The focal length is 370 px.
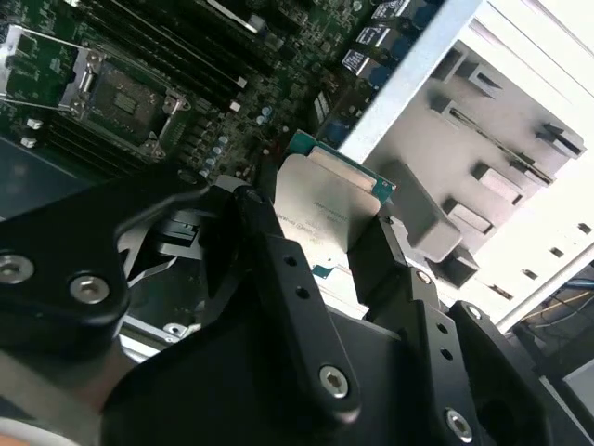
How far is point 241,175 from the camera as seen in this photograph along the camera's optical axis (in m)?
0.37

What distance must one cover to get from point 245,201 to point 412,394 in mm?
65

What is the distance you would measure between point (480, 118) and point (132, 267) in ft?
1.20

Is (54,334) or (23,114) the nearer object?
(54,334)

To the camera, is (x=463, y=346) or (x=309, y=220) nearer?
(x=463, y=346)

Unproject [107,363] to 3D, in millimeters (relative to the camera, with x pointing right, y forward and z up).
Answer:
(-32, 62, -24)

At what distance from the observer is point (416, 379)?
78mm

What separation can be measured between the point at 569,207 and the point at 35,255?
19.75 inches

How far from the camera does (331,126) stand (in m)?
0.24

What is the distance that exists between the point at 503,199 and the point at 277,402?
41.1cm

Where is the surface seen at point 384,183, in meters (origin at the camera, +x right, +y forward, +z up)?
(0.034, 0.140, 0.014)

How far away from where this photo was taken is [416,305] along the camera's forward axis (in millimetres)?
100

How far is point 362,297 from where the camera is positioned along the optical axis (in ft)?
0.43

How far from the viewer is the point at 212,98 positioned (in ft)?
1.11

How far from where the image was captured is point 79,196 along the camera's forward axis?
0.259 ft

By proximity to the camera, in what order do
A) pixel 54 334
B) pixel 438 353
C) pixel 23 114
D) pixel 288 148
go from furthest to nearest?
pixel 23 114, pixel 288 148, pixel 438 353, pixel 54 334

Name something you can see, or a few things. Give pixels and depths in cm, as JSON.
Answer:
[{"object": "cpu", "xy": [324, 205], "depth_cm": 14.2}]

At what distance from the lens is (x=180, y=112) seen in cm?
34.6
